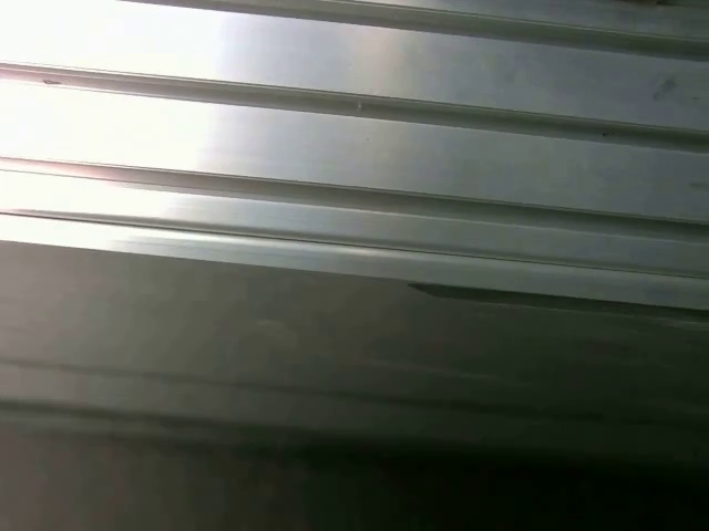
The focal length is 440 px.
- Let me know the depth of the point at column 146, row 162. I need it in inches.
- 8 in
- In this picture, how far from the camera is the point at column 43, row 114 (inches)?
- 7 in
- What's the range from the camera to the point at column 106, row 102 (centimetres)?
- 19 cm
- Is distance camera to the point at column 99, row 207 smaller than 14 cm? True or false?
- false
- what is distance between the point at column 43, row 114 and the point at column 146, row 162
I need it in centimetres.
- 5 cm
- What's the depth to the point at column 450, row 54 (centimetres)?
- 19 cm
